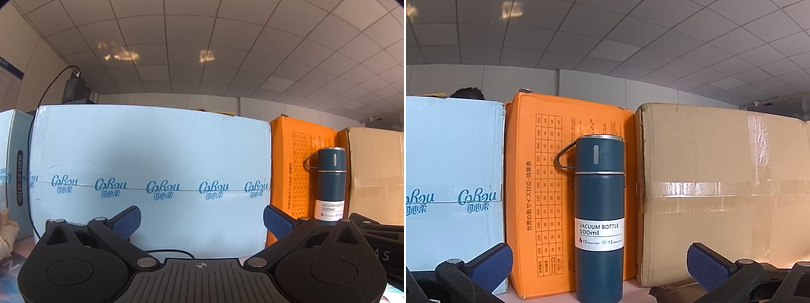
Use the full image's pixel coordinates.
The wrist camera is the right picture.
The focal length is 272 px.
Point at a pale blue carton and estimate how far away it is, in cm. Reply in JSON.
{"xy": [408, 185], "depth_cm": 28.6}
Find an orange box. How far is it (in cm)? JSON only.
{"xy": [542, 193], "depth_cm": 36.7}
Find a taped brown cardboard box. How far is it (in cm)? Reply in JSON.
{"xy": [734, 193], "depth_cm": 39.4}
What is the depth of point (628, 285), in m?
0.407
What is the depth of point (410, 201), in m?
0.286
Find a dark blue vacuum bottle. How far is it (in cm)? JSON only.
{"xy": [600, 222], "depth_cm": 33.7}
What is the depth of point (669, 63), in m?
3.774
